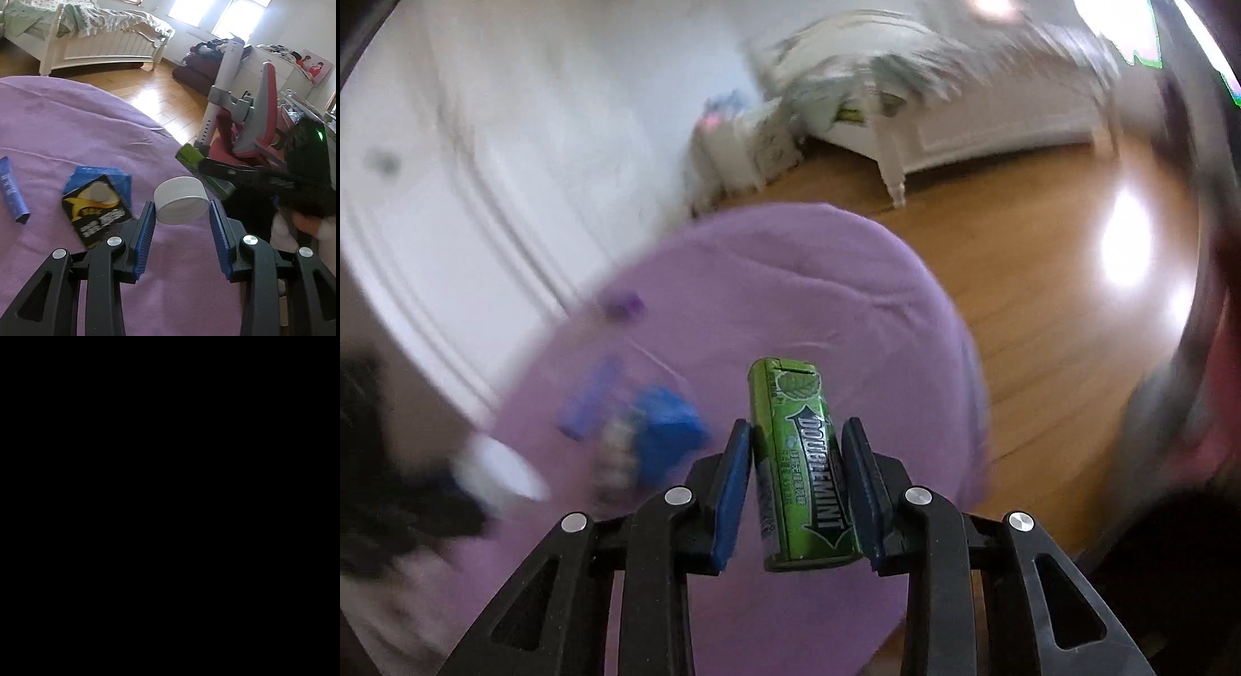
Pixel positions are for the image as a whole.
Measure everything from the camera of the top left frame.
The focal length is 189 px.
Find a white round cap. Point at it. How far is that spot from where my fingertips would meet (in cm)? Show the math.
Where the fingertips would meet: pixel (183, 210), depth ≈ 13.1 cm
White round cap: pixel (181, 200), depth ≈ 11.0 cm
Ahead = object depth - fingertip depth = 11.0 - 13.1 = -2.1 cm
Right of the fingertips ≈ -0.1 cm
Down from the fingertips ≈ -1.1 cm
Total distance = √(ahead² + right² + down²) = √((-2.1)² + (-0.1)² + (-1.1)²) = 2.4 cm
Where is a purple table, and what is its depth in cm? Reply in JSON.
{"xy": [50, 127], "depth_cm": 21.7}
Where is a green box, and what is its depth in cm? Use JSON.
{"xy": [191, 154], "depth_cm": 17.8}
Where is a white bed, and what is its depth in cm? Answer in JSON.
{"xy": [89, 35], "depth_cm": 122.6}
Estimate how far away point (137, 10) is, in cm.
290.3
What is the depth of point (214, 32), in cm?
285.1
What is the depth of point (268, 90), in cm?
56.3
